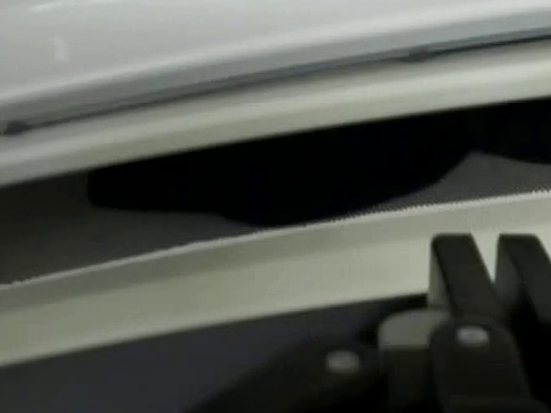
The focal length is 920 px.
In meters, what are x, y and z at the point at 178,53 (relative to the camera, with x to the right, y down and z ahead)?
(-0.022, -0.035, 0.212)

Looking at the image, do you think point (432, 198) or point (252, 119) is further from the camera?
point (432, 198)

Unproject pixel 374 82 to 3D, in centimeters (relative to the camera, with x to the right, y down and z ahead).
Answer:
(2.3, -2.9, 21.5)

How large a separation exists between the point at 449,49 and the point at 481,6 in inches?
0.57

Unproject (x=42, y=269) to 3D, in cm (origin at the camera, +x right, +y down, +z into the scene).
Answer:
(-6.8, 1.8, 27.3)

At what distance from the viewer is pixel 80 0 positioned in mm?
220

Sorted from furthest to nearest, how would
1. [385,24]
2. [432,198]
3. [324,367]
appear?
[432,198]
[385,24]
[324,367]

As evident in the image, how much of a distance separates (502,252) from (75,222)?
143mm

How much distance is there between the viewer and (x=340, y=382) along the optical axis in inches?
4.59

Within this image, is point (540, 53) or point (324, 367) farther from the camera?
point (540, 53)

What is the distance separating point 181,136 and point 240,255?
0.06 meters

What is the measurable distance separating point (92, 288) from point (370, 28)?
0.12m

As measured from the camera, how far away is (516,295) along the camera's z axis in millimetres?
157

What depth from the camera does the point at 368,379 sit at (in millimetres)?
121

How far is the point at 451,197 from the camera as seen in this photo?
25.7 cm

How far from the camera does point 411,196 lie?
25.8 cm

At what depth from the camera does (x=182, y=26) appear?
0.710 ft

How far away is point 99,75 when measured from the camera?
21.4 cm

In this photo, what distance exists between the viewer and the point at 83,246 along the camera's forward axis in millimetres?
271

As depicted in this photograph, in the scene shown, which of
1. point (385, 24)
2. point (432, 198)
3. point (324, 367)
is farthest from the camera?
point (432, 198)

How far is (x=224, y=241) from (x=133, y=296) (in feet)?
0.10

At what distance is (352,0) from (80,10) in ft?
0.21

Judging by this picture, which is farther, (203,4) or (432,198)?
(432,198)
